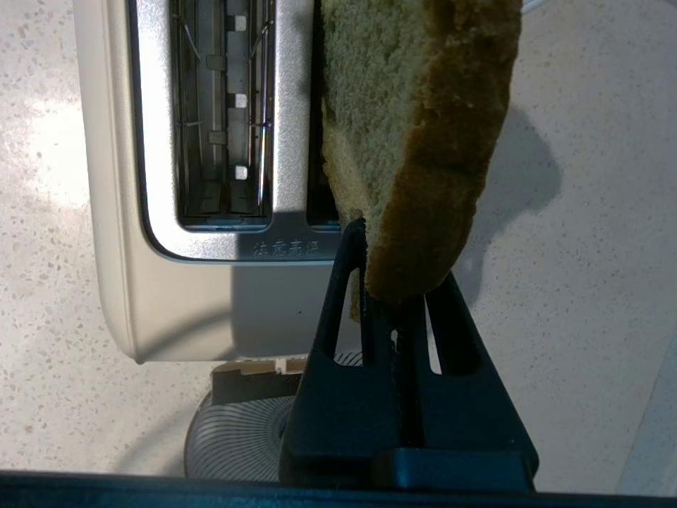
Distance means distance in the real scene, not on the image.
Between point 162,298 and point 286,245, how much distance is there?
0.045 meters

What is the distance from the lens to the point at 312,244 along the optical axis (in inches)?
6.38

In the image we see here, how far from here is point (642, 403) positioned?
47.3cm

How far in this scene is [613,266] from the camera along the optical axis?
0.411 m

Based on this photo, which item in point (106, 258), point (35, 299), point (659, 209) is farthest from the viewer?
point (659, 209)

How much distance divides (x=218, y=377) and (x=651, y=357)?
0.462 meters

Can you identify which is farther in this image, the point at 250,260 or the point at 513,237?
the point at 513,237

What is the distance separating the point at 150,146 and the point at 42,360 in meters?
0.244

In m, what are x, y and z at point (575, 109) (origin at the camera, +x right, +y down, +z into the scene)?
(0.188, -0.115, 0.355)

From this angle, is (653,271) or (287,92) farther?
(653,271)

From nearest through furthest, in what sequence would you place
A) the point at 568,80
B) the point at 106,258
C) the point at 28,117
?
the point at 106,258
the point at 28,117
the point at 568,80

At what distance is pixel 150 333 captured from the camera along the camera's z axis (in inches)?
6.06

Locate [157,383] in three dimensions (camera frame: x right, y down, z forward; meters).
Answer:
(-0.133, 0.095, 0.332)

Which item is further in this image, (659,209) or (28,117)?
(659,209)

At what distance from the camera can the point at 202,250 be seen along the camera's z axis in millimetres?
152

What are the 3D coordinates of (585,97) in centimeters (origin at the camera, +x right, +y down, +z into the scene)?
(19.5, -12.4, 35.4)

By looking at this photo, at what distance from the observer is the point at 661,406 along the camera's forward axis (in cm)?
46.5

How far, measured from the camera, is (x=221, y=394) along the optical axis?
0.606 ft

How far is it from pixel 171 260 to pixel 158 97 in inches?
2.01

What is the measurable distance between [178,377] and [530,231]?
304 mm

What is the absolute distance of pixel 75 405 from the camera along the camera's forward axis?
0.321 m

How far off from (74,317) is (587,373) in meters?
0.450

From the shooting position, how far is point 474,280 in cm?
37.7
